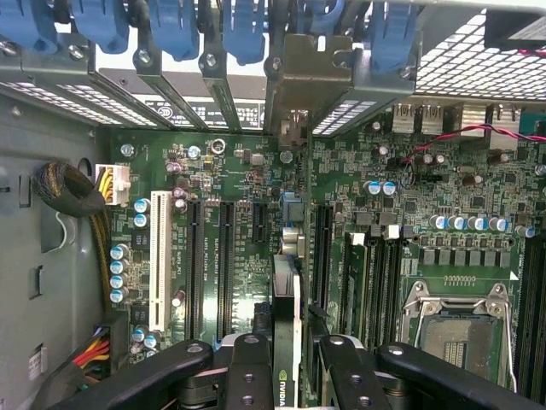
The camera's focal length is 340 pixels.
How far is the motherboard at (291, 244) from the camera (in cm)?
22.5
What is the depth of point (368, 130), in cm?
21.5
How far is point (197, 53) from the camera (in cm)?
9.8
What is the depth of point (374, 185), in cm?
21.6
